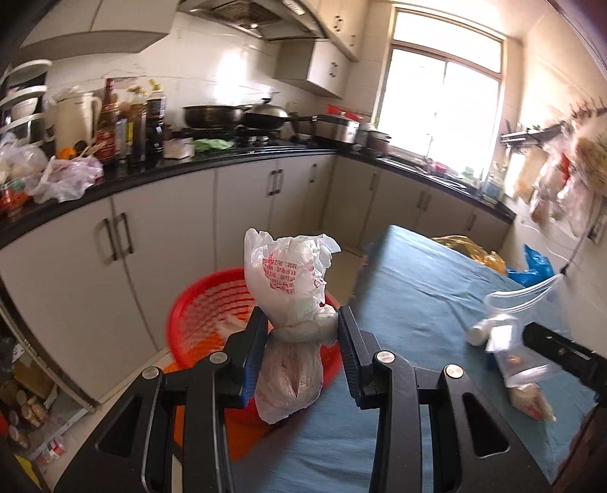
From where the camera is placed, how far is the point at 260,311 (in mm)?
109

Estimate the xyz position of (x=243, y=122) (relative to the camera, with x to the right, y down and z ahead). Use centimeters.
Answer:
(-33.0, -73.0, 114.0)

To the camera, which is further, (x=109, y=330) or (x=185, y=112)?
(x=185, y=112)

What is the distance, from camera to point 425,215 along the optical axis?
1.489 m

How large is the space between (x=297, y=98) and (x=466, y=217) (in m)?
1.715

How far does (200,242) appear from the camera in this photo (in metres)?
0.821

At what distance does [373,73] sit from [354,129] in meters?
0.783

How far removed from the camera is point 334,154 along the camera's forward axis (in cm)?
160.6

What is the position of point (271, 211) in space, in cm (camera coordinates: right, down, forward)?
(-15.8, -20.8, 119.5)

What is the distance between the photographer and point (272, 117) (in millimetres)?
1133

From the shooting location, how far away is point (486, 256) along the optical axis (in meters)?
0.823

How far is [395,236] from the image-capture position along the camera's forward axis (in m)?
0.543

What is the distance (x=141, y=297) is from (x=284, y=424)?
708 millimetres

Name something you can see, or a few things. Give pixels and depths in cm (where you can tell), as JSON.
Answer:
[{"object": "red mesh basket", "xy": [207, 315]}, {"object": "knotted white plastic bag", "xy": [290, 281], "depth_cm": 10.1}]

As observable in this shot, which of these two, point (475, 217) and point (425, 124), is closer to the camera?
point (475, 217)

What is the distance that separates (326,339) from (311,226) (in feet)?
5.583

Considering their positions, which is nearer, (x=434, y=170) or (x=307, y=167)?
(x=307, y=167)

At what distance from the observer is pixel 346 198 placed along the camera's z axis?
5.747ft
